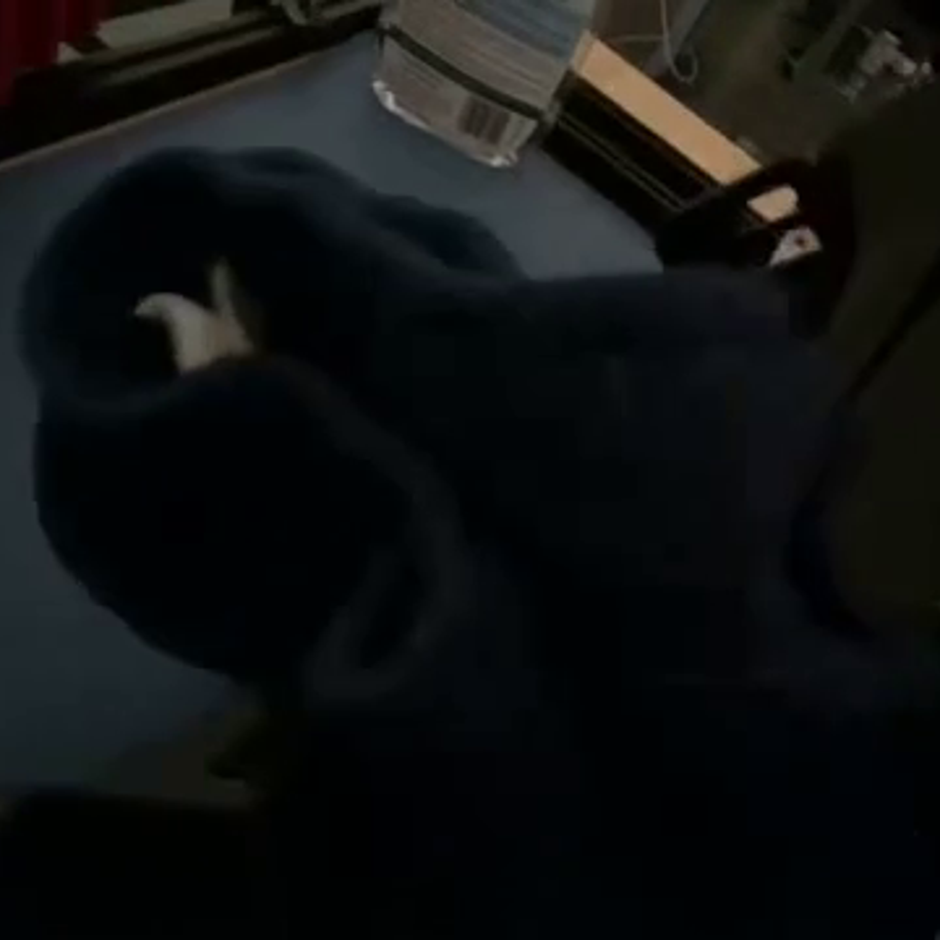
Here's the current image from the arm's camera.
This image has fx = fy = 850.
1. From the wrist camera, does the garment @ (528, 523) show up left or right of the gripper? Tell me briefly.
To bring the tool in line with the garment @ (528, 523), nudge it left.
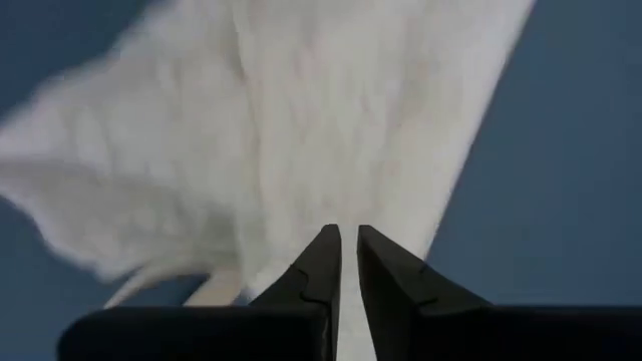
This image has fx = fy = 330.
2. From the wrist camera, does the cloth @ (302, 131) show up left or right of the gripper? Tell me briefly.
To bring the tool in line with the cloth @ (302, 131), nudge it left.
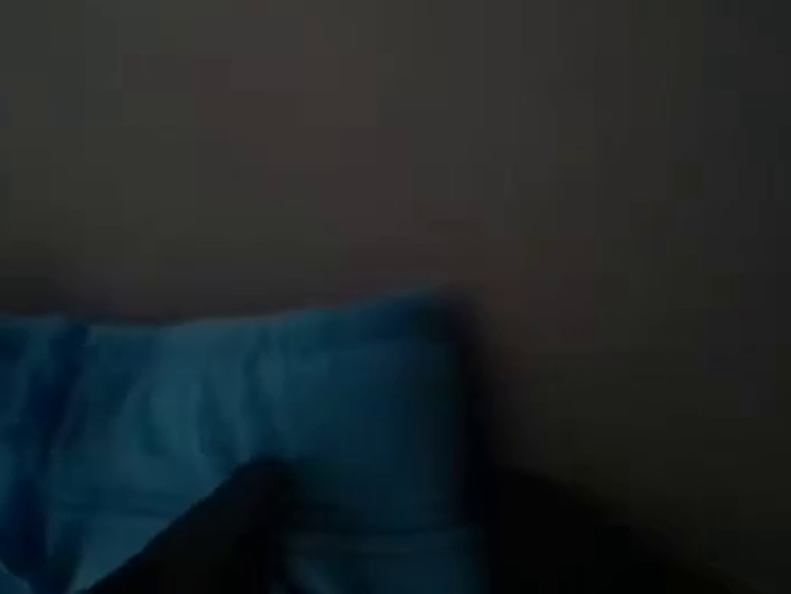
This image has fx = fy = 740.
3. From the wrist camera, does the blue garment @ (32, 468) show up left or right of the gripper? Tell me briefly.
To bring the tool in line with the blue garment @ (32, 468), nudge it left.
